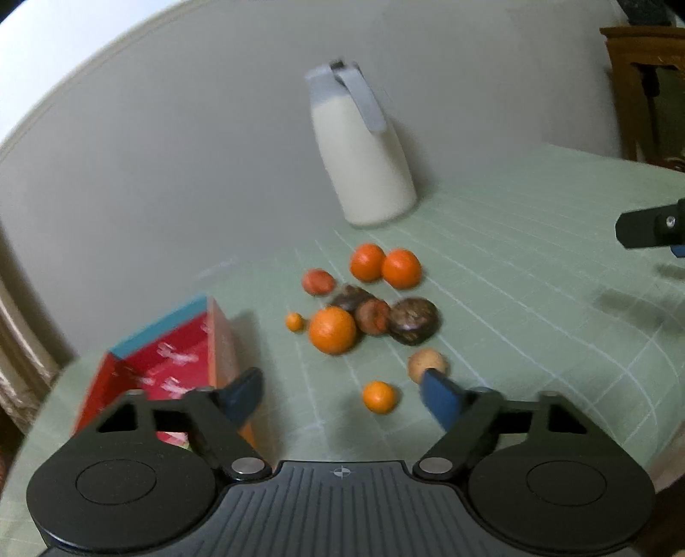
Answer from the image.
nearest to cam (the surface at (177, 251)|the surface at (353, 498)): the surface at (353, 498)
measured depth of the surface at (559, 181): 0.401 m
less depth (the surface at (421, 221) vs the surface at (186, 289)): the surface at (421, 221)
